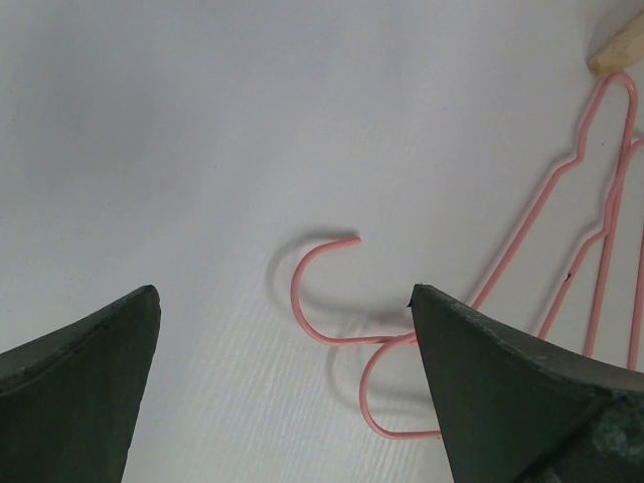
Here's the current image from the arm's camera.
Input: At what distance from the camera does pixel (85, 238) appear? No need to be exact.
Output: 18 centimeters
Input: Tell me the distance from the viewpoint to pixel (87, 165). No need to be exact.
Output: 18 centimeters
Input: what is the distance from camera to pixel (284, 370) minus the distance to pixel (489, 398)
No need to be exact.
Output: 13 centimeters
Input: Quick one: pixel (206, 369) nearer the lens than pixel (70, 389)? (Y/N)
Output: N
